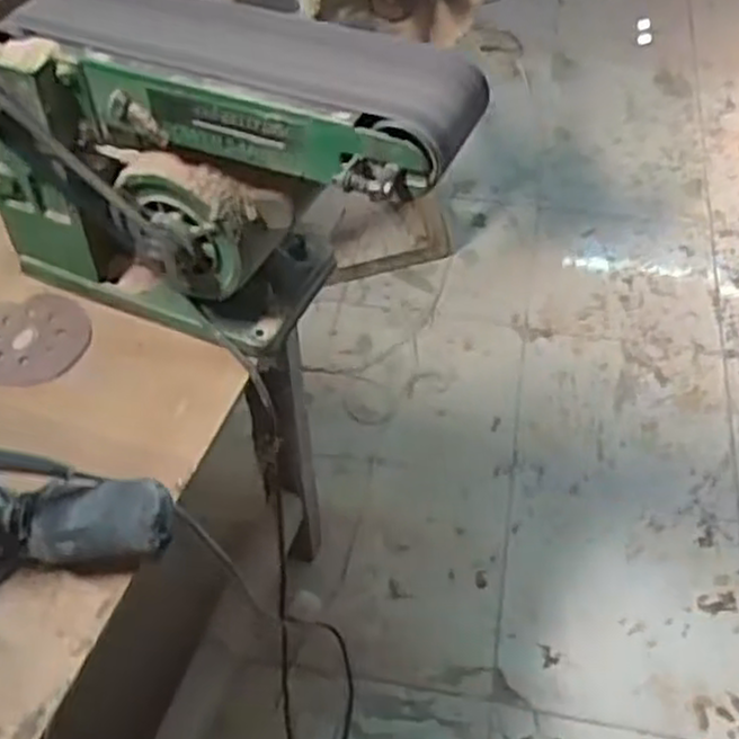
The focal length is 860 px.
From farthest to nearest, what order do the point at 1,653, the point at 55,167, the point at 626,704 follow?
the point at 626,704 → the point at 55,167 → the point at 1,653

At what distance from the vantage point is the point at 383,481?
151.4cm

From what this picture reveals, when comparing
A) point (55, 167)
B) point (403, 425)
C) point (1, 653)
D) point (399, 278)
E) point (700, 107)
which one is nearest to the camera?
point (1, 653)

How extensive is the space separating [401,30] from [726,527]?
98.4 centimetres

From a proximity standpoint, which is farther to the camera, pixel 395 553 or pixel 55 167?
pixel 395 553

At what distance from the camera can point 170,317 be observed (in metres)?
0.822

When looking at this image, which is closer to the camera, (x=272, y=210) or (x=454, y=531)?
(x=272, y=210)

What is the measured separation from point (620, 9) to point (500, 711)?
211.0cm

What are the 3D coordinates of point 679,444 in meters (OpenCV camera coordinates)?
(0.573, 0.139, 1.601)

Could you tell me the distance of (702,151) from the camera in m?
2.187

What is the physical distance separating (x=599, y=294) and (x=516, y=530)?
0.605 meters

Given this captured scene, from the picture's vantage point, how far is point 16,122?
0.682m

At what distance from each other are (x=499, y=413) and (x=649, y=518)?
0.325m

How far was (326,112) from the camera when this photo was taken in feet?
2.022

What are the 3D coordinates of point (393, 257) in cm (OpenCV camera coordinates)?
(5.1, -23.7, 182.8)

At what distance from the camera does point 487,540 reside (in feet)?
4.807

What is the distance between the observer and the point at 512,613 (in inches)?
54.34

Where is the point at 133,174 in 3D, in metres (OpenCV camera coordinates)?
(-0.194, -0.161, 0.707)

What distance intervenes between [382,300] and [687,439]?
0.647 m

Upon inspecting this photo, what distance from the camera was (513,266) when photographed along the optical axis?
1856 millimetres

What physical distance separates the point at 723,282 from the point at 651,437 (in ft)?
1.553

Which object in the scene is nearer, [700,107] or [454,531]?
[454,531]

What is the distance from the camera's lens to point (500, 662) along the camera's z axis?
4.371 ft
